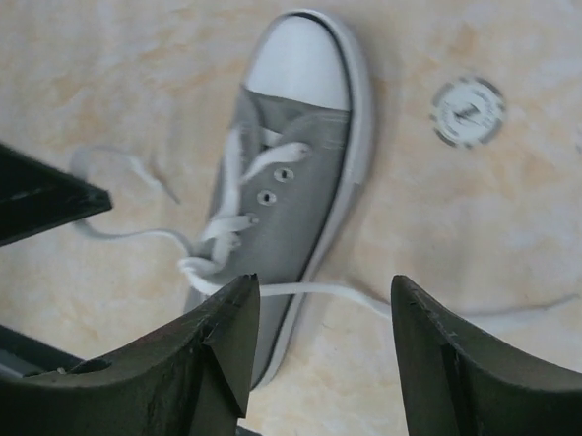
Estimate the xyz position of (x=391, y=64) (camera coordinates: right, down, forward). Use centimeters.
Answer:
(6.2, -9.5, 26.0)

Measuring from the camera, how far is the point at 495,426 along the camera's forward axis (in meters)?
0.053

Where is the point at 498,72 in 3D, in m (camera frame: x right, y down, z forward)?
(0.116, -0.082, 0.229)

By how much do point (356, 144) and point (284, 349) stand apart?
0.142m

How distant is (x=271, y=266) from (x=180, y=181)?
0.129m

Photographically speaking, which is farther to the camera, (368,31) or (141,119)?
(141,119)

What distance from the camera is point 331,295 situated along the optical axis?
0.918ft

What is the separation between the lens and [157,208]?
1.168 ft

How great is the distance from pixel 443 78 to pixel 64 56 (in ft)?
1.139

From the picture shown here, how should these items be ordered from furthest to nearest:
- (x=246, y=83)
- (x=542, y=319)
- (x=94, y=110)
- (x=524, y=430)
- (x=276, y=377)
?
(x=94, y=110) > (x=276, y=377) > (x=246, y=83) > (x=542, y=319) > (x=524, y=430)

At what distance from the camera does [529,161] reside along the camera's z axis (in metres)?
0.221

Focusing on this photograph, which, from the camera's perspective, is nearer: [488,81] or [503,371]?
[503,371]

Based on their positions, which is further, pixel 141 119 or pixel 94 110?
pixel 94 110

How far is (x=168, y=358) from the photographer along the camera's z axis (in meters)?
0.079

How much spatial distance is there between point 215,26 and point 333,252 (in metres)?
0.192

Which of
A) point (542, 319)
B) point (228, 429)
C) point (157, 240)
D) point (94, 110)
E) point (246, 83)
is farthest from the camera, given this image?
point (94, 110)

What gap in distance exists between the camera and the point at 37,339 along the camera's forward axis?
0.433m

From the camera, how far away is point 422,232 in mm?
250

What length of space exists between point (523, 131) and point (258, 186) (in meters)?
0.150

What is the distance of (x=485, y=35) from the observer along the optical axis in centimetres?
23.2

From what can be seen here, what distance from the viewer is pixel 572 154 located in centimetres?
21.0

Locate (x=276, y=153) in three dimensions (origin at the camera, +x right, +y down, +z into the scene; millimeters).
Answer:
(-7, -35, 236)

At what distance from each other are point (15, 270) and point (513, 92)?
47.4 centimetres
